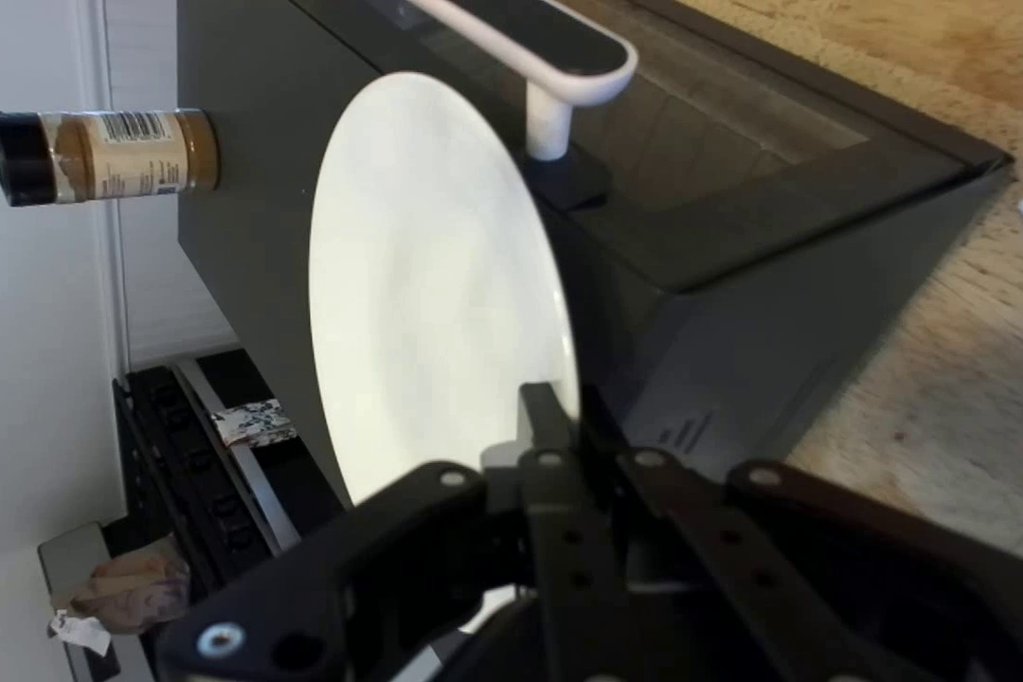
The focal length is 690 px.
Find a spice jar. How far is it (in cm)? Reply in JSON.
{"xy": [105, 156], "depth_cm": 33.9}
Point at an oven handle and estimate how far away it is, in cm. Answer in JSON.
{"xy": [555, 57], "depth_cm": 16.5}
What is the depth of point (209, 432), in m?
1.656
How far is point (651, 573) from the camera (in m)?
0.112
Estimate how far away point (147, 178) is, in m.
0.353
